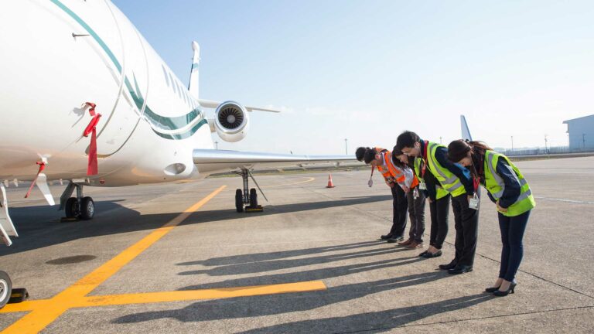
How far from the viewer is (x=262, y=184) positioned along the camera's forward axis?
2791 centimetres

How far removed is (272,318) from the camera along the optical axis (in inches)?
143

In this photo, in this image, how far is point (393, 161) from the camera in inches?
264

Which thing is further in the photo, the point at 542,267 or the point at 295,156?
the point at 295,156

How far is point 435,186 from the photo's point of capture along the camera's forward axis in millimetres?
5785

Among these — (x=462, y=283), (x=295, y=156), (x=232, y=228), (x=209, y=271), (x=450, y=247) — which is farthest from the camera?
(x=295, y=156)

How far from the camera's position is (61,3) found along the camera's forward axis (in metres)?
4.47

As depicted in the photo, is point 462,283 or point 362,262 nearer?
point 462,283

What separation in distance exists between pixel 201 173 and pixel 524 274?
8.17 metres

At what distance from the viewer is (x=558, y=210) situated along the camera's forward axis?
9445 mm

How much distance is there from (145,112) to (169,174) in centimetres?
209

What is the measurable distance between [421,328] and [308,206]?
928cm

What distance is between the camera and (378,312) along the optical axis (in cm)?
371

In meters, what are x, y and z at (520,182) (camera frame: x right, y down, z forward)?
(2.27, 0.15, 4.16)

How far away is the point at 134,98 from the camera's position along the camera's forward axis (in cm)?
639

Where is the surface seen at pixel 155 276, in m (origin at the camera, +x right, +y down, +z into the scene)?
(-1.78, 1.38, 5.16)

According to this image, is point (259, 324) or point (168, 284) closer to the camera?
point (259, 324)

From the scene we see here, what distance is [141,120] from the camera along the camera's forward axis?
669cm

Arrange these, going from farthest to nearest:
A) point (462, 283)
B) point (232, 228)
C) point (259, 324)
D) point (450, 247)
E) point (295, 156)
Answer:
point (295, 156) > point (232, 228) > point (450, 247) > point (462, 283) > point (259, 324)

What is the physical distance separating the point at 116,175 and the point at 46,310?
382cm

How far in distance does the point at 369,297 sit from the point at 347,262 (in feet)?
4.68

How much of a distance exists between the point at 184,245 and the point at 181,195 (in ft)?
43.0

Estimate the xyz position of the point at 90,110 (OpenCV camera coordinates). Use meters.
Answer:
(-2.52, -0.68, 4.98)
